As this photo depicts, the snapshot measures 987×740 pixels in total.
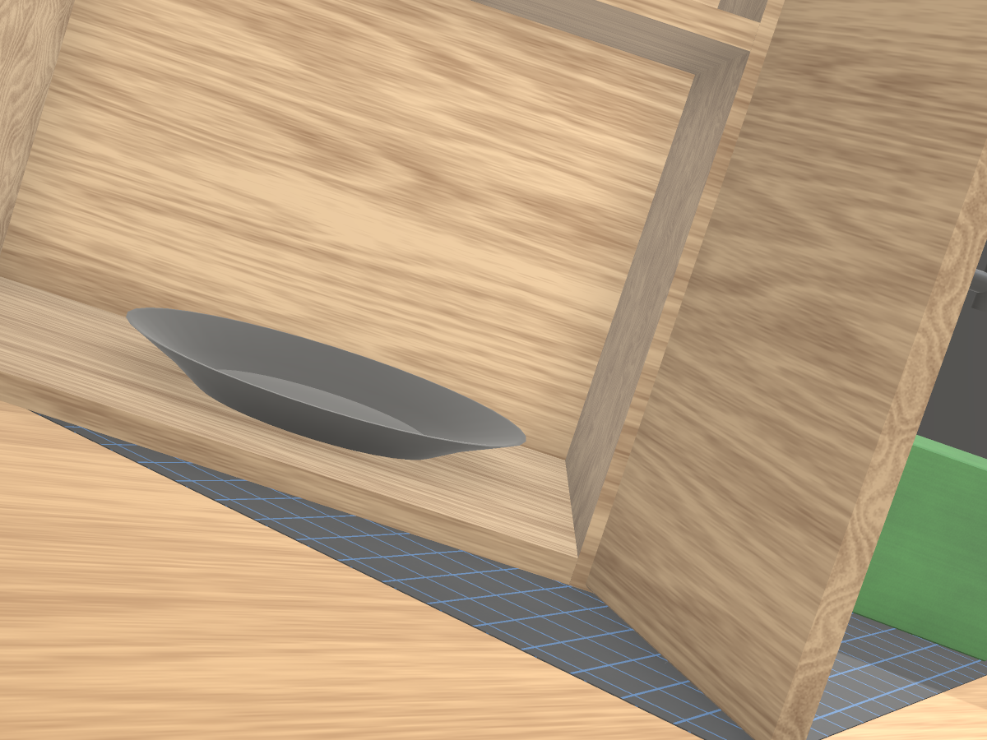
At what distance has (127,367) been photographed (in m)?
0.922

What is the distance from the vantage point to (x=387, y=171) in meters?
1.062

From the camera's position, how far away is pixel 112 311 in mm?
1075

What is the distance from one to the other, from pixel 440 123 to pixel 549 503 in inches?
9.97

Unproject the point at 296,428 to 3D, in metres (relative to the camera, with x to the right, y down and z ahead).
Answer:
(-0.096, 0.029, 0.889)

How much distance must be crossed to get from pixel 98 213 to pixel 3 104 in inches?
4.18

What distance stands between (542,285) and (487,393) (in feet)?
0.234

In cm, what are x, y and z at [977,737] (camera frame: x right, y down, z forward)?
(21.1, 16.0, 79.5)

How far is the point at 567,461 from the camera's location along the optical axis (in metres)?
1.064

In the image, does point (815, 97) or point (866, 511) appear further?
point (815, 97)

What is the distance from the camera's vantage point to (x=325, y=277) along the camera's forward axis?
3.512ft

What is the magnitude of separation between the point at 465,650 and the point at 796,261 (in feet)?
0.668

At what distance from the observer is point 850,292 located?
2.242 ft

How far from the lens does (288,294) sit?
1072mm

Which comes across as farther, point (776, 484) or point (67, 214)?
point (67, 214)

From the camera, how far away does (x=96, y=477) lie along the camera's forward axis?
0.744 metres

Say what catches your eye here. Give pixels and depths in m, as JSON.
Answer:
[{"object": "plate", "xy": [323, 388], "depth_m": 1.023}]

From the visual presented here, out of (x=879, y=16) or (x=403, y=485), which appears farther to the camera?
(x=403, y=485)
